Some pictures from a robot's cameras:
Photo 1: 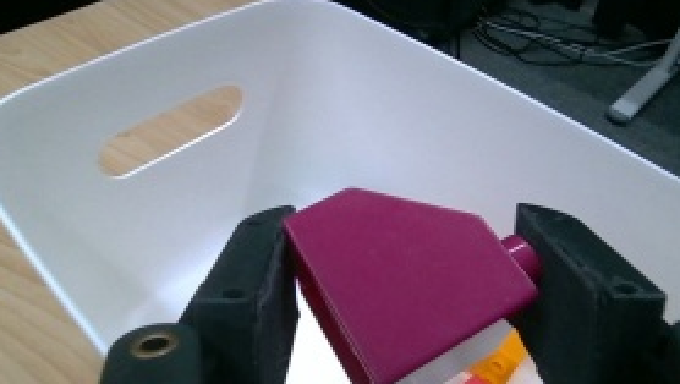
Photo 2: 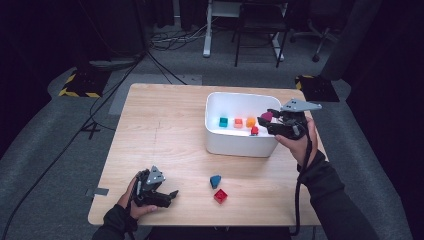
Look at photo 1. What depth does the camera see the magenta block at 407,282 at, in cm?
8.4
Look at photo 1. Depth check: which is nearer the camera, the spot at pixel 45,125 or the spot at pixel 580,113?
spot at pixel 45,125
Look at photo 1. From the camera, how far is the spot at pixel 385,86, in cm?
27.3
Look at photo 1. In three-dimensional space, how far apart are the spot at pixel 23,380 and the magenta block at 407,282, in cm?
27.4
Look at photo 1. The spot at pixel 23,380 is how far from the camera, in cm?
27.7
